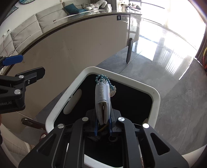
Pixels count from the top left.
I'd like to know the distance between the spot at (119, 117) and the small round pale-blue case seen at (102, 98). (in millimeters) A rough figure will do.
27 millimetres
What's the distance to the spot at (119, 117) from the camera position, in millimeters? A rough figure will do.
76 millimetres
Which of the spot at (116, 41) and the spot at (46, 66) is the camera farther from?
the spot at (116, 41)
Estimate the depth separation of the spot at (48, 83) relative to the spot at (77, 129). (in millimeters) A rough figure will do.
180 millimetres
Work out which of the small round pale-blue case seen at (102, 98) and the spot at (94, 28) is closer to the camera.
the small round pale-blue case seen at (102, 98)
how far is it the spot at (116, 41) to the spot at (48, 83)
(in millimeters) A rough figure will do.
380 millimetres
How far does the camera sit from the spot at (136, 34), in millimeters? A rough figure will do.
469 millimetres
